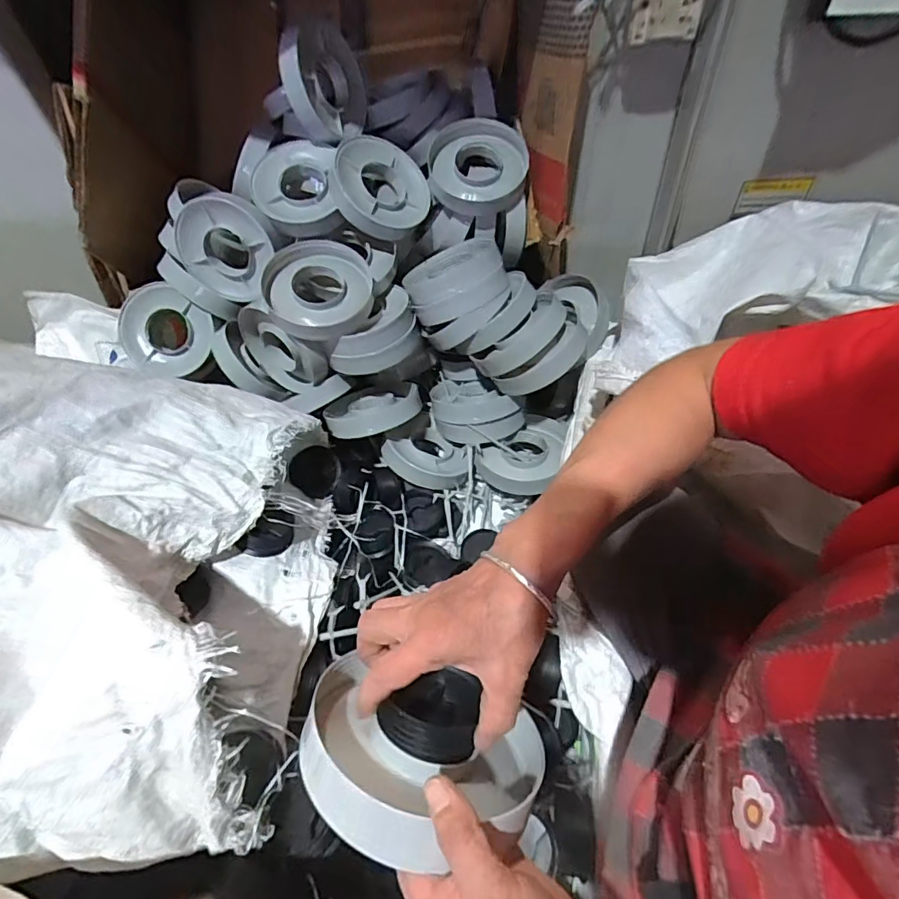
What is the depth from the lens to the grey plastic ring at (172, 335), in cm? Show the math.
Edge pixels: (117, 329), (215, 329)
Actual span across the line of sight ≈ 16.5 cm
Apparent span = 215 - 117 = 98 px
Focal length ≈ 500 px
Distance from the camera = focal length * actual span / apparent span = 500 * 16.5 / 98 = 84.2 cm
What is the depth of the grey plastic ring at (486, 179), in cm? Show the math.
Edge pixels: (427, 168), (529, 168)
Actual span across the line of sight ≈ 16.4 cm
Apparent span = 529 - 427 = 102 px
Distance from the camera = focal length * actual span / apparent span = 500 * 16.4 / 102 = 80.4 cm
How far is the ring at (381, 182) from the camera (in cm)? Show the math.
Edge pixels: (380, 138), (381, 240)
Actual span across the line of sight ≈ 16.2 cm
Apparent span = sqrt((381 - 380)^2 + (240 - 138)^2) = 102 px
Distance from the camera = focal length * actual span / apparent span = 500 * 16.2 / 102 = 79.4 cm
